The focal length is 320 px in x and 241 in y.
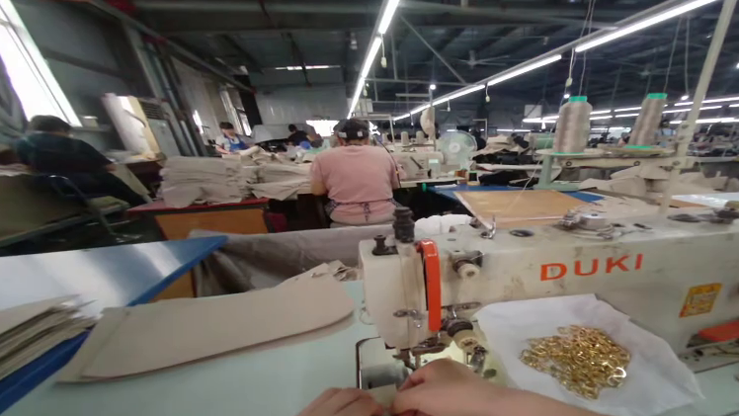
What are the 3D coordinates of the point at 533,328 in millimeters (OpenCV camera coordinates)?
(225, 222, 380)

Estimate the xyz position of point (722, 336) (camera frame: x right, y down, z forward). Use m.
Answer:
(0.387, 0.185, 0.246)

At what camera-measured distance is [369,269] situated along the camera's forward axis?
25.0 cm

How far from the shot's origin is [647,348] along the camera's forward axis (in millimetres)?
266

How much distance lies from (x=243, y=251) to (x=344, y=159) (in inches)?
31.35

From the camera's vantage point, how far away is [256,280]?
1161 mm

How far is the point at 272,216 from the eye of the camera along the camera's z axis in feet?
5.80

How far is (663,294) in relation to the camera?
26.4cm

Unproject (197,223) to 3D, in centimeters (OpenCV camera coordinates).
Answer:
(-78.9, 12.0, 178.7)

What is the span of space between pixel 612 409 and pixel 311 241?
3.144 ft

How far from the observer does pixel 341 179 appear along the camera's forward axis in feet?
5.47

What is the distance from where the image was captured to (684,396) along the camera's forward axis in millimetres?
207

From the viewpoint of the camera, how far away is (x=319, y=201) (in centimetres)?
219.3

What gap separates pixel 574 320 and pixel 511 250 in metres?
0.28

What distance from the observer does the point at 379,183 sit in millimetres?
1662

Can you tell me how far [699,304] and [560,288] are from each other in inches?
7.56

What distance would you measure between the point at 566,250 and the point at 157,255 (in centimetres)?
313.4
